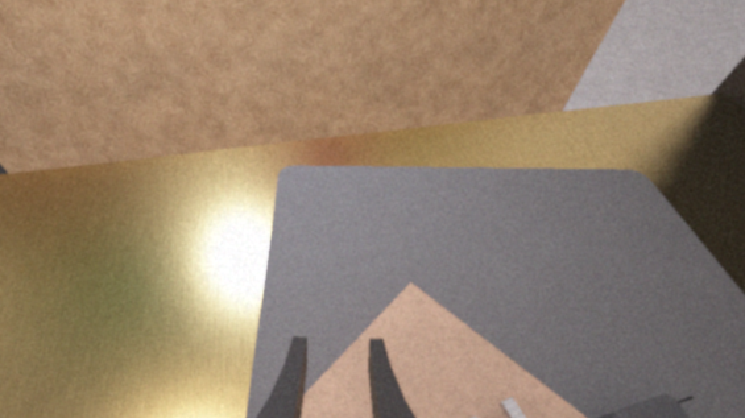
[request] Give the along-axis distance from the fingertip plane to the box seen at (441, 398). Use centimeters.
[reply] I'd say 6.4 cm.
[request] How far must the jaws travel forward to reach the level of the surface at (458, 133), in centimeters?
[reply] 31.0 cm from the fingertips.
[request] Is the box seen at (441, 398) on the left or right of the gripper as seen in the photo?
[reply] Right!
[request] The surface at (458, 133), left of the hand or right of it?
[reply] Confirmed: right.
